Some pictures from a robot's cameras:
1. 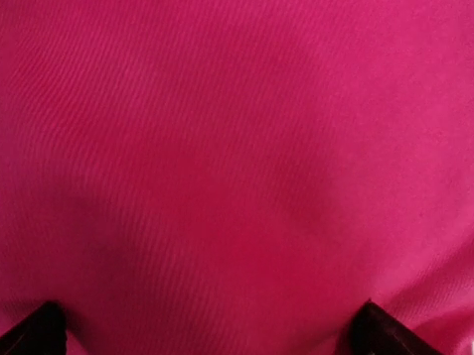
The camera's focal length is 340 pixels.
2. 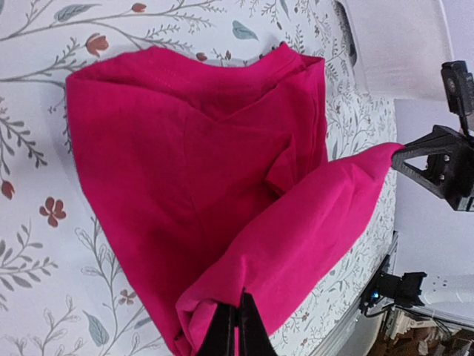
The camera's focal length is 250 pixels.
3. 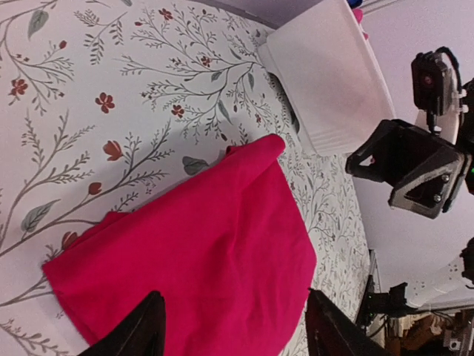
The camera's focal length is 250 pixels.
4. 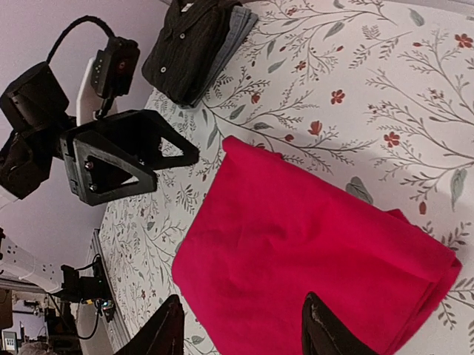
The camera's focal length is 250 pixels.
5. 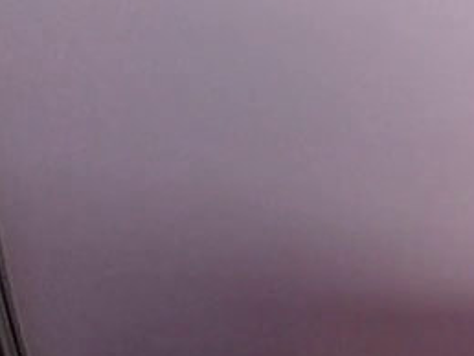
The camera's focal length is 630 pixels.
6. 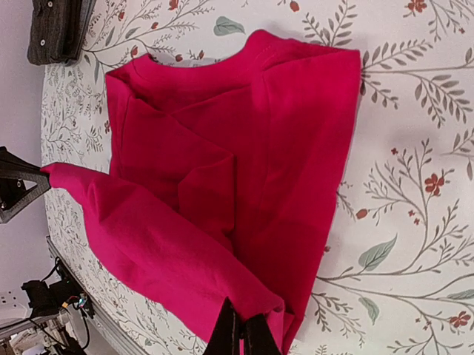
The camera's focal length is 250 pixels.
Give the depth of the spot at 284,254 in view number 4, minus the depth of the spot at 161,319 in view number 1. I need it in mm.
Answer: 120 millimetres.
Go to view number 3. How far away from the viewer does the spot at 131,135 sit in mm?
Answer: About 189 millimetres.
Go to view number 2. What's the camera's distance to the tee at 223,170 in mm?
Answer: About 192 millimetres.
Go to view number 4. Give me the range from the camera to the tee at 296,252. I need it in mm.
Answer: About 198 millimetres.
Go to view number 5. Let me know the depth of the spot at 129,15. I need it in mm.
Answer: About 471 millimetres.
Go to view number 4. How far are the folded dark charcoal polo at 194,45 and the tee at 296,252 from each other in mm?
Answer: About 355 millimetres.
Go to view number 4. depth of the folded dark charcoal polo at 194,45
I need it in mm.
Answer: About 379 millimetres.
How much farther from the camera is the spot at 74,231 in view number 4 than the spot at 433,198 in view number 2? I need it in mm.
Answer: 111 millimetres.
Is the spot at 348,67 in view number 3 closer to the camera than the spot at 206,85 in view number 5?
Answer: Yes.
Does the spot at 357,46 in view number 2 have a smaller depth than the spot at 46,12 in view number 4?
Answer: Yes.
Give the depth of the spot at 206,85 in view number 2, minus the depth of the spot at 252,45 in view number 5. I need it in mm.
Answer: -297 millimetres.
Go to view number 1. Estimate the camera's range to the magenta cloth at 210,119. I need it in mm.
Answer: About 81 millimetres.
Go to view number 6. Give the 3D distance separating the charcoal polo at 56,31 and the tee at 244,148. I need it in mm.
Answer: About 406 millimetres.
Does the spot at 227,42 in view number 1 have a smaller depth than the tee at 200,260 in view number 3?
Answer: Yes.
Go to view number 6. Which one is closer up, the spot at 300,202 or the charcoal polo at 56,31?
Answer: The spot at 300,202.
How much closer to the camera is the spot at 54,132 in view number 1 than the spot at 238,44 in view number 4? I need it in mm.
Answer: 296 millimetres.
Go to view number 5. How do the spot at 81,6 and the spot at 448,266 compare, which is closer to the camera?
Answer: The spot at 81,6.
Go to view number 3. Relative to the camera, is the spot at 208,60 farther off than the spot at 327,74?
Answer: No.
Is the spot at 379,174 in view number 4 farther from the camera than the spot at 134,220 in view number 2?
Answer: Yes.
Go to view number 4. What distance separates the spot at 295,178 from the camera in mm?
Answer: About 202 millimetres.
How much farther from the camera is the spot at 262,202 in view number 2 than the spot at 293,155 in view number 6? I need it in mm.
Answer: 59 millimetres.
